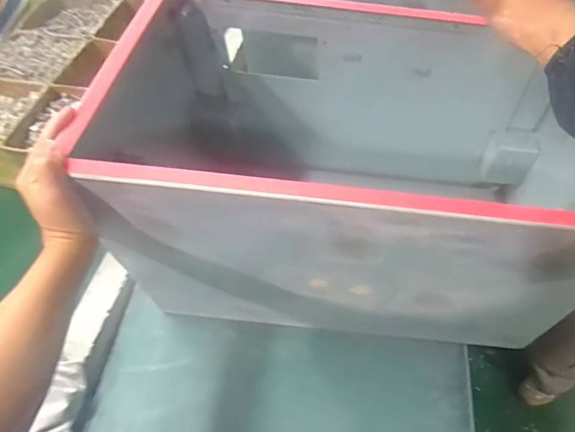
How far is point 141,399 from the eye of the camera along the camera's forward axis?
570 millimetres

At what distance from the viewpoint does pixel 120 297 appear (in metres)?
0.653

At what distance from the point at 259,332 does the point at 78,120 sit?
1.094 feet

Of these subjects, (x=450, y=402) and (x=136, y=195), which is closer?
(x=136, y=195)

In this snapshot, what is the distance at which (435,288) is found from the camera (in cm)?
43.5

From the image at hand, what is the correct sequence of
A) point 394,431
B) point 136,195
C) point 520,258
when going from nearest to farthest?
point 520,258 → point 136,195 → point 394,431

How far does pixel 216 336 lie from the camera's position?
595 millimetres

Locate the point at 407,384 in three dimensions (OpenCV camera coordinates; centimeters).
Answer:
(16.8, 23.4, 54.2)

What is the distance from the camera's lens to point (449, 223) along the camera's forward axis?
1.102 feet

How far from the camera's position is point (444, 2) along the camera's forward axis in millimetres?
605

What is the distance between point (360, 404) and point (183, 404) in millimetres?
231

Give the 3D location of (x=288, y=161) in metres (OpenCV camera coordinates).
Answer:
(0.008, -0.092, 0.735)

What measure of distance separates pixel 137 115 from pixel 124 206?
0.209m

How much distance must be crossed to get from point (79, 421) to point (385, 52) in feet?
2.030

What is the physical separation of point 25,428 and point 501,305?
0.457m

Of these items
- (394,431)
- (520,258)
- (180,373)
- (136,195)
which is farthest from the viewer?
(180,373)

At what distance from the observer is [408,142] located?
709 mm

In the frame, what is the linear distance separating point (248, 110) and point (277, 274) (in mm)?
309

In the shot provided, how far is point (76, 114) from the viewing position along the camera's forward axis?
0.420m

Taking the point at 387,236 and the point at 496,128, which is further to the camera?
the point at 496,128

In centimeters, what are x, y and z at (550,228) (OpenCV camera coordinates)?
(22.3, 1.0, 31.9)

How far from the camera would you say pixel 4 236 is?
792mm

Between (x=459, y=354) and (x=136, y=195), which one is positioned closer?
(x=136, y=195)
